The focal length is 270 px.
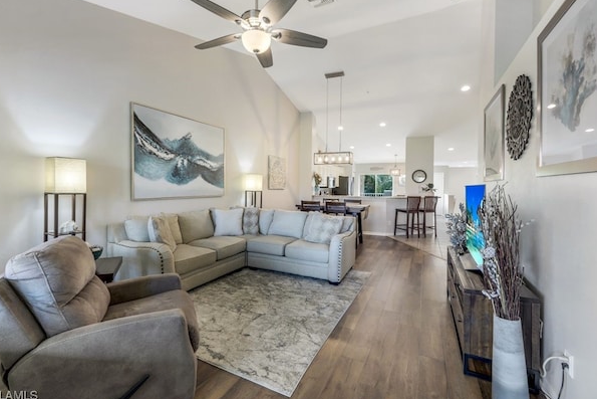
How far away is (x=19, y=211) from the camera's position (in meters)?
2.48

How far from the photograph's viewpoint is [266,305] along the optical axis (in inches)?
114

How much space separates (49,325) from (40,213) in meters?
1.96

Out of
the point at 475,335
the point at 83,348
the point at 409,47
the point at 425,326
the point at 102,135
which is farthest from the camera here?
the point at 409,47

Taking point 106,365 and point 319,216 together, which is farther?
point 319,216

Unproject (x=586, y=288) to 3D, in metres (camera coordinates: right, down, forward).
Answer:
(1.36, 0.42, 1.34)

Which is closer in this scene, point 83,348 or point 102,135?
point 83,348

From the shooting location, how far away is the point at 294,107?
730 centimetres

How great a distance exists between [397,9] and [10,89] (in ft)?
14.5

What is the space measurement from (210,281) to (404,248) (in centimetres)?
399

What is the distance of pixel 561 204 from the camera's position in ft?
5.13

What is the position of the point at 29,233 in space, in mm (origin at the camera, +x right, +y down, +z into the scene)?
(-2610, 329, 2555)

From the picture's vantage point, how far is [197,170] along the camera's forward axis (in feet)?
14.5

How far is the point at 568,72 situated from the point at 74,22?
4.24 meters

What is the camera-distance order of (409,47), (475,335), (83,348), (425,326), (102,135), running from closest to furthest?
(83,348) → (475,335) → (425,326) → (102,135) → (409,47)

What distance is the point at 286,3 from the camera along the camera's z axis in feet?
6.91

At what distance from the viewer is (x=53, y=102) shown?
2.67 metres

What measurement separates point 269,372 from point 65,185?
253 centimetres

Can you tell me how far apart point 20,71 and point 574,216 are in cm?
432

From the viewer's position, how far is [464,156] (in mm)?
10922

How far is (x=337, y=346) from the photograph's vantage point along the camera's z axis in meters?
2.19

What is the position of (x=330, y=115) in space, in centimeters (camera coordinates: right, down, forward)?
(89, -238, 763)

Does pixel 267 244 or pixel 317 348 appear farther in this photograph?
pixel 267 244
